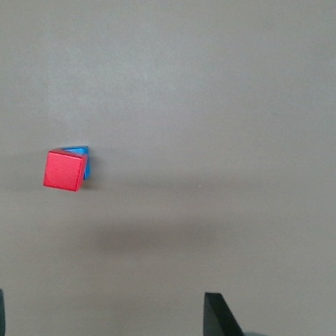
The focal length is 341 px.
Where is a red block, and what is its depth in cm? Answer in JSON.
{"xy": [64, 170], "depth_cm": 46.1}
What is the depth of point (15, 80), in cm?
54.2
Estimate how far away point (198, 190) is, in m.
0.569
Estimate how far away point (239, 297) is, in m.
0.597
